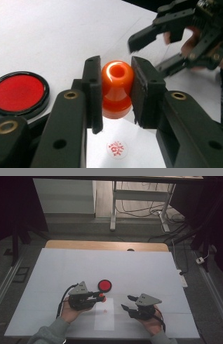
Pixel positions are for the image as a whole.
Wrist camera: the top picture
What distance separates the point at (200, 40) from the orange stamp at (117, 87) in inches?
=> 5.5 in
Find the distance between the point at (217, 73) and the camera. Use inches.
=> 12.7 in
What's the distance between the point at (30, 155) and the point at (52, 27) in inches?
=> 12.0 in
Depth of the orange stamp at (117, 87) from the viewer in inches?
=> 3.9 in
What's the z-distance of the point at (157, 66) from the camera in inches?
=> 7.2 in
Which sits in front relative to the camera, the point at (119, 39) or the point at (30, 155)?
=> the point at (30, 155)
